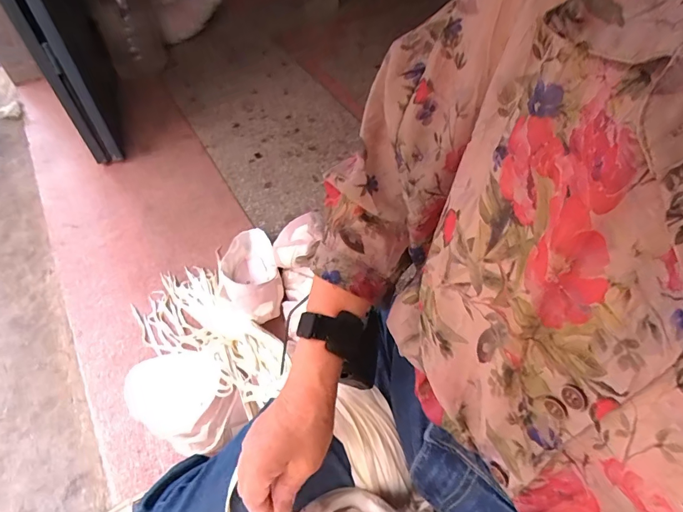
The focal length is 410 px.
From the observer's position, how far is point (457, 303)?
229 millimetres

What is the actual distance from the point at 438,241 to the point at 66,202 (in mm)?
1369

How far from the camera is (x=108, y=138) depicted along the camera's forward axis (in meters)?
1.264

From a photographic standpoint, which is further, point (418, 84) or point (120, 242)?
point (120, 242)

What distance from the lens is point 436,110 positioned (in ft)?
0.882

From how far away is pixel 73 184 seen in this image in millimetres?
1308

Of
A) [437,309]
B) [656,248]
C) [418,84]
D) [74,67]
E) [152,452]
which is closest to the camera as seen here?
[656,248]

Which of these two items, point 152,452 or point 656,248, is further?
point 152,452

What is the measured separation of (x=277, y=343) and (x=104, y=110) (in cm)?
90.3

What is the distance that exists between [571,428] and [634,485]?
3.1cm

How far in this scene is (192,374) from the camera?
816 millimetres

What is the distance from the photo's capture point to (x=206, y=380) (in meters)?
0.811

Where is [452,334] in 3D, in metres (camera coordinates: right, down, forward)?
(0.066, 0.047, 0.243)

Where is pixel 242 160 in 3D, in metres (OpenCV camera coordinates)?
(-0.336, -0.326, 1.385)

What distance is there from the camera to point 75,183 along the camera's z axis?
131.3cm

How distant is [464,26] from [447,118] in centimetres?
5.3

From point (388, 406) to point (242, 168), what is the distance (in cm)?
111.9

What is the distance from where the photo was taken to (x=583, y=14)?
16.2 cm

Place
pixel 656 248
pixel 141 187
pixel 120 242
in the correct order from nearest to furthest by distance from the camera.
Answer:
pixel 656 248, pixel 120 242, pixel 141 187

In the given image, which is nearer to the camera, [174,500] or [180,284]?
[174,500]

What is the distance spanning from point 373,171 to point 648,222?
201 millimetres

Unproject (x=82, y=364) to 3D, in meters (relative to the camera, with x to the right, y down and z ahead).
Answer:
(-0.596, 0.250, 0.936)

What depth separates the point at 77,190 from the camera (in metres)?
1.294
